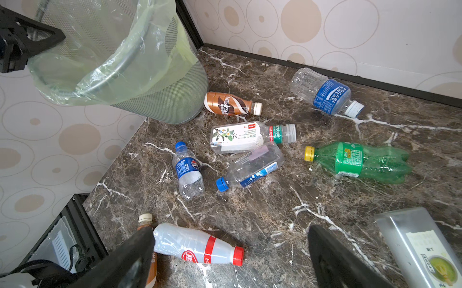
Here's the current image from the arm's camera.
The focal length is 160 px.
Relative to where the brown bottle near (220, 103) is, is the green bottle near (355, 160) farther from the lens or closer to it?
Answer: closer
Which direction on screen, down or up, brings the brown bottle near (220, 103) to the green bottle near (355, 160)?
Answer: down
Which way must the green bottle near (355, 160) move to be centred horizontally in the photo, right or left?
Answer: left
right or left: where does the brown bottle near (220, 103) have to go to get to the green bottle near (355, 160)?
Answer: right
